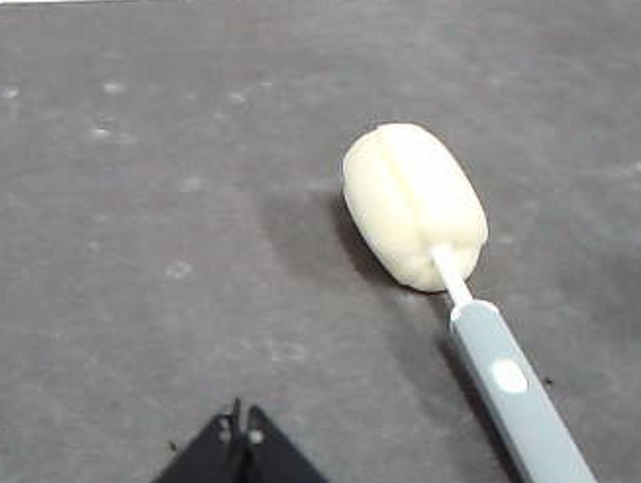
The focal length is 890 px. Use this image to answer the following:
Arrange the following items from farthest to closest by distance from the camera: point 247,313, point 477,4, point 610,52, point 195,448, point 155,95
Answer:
point 477,4 > point 610,52 > point 155,95 > point 247,313 > point 195,448

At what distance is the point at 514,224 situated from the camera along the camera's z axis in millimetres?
458

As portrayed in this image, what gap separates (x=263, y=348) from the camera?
13.74 inches

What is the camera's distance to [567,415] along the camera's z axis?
1.090 ft

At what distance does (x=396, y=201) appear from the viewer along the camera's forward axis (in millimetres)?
393

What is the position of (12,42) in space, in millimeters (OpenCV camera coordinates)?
(-223, -145, 634)

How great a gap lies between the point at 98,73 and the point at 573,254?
33.6cm

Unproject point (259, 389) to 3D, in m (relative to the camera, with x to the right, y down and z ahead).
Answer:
(-0.022, 0.055, 0.327)

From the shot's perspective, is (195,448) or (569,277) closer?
(195,448)

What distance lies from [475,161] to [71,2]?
384 mm

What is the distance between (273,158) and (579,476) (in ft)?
0.90

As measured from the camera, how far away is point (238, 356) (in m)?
0.34

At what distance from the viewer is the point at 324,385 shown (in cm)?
33.3

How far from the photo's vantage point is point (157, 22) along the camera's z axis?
69.6cm

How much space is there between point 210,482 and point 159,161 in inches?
15.75

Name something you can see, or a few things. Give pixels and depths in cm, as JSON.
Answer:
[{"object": "brush", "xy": [481, 354], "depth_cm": 33.4}]

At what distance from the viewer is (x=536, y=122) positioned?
57.9 centimetres

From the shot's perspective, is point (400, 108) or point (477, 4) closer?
point (400, 108)
